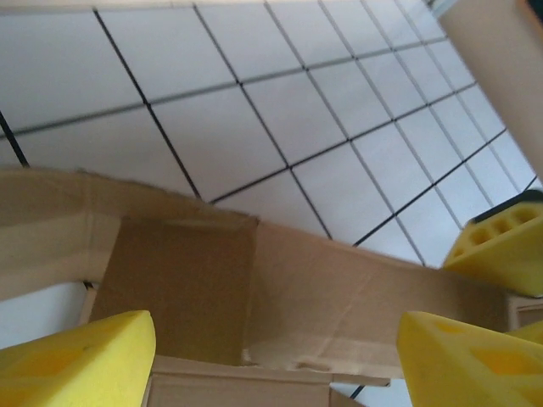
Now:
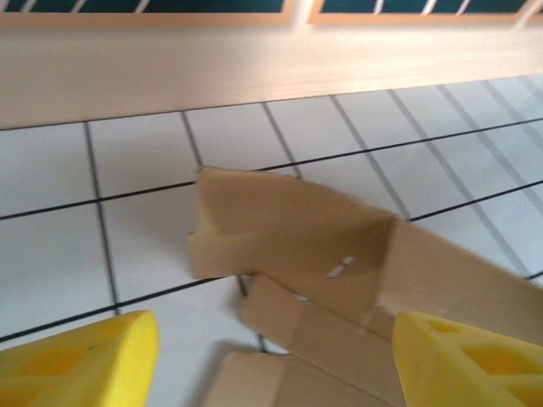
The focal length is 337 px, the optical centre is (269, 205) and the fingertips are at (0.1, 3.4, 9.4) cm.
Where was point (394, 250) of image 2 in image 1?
[261, 273]
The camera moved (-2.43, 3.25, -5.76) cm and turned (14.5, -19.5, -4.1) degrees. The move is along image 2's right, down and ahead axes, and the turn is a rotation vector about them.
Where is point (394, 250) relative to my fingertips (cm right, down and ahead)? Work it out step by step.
In image 1: (261, 273)
Lens distortion: small
Without the rotation = (261, 273) rotated by (-14.5, 19.5, 4.1) degrees = (376, 379)
Disparity in y = 379 - 250 = 129 px
Pixels from centre = 379 - 205 = 174 px
Depth = (focal length * move down - pixels from centre * move ahead) / disparity = (337 * 3.25 - 174 * (-5.76)) / 129 = (1095.25 - (-1002.24)) / 129 = 2097.49 / 129 = 16.3 cm
Right of the camera = (x - centre x) * depth / focal length = (394 - 269) * 16.3 / 337 = 6.0 cm
Down from the camera = (y - centre y) * depth / focal length = (250 - 205) * 16.3 / 337 = 2.2 cm
Offset = (right, down, depth) - fingertips = (6.0, 2.2, 16.3) - (0.1, 3.4, 9.4) = (5.9, -1.2, 6.9) cm
Is that point where the fingertips would close? no
